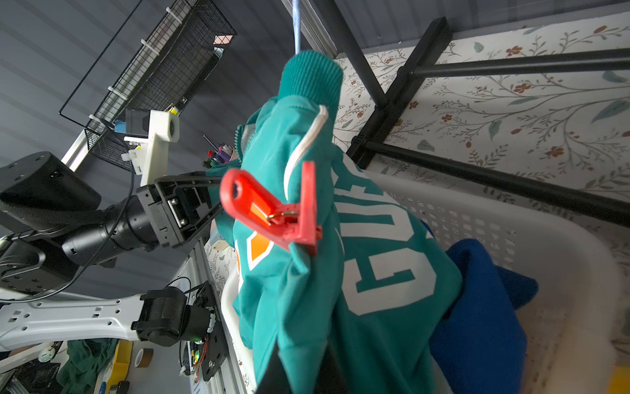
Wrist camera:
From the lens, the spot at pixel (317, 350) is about 6.2cm away.
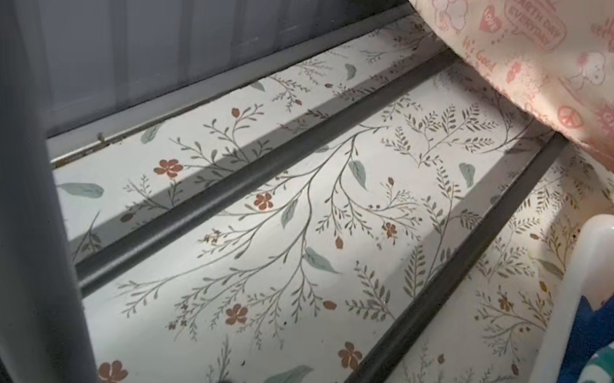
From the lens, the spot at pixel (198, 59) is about 49.0cm away.
